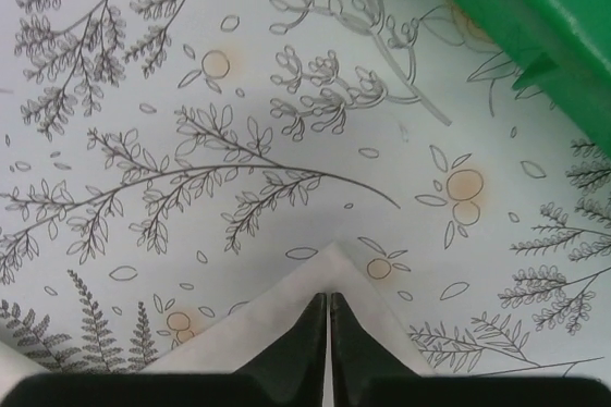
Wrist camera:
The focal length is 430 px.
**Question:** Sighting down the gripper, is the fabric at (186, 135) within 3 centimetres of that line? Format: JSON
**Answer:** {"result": false}

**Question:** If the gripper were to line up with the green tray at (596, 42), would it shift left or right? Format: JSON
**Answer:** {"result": "right"}

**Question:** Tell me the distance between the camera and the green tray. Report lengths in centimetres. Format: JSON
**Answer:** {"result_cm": 8.0}

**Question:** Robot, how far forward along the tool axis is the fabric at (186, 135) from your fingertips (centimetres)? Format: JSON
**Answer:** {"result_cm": 4.2}

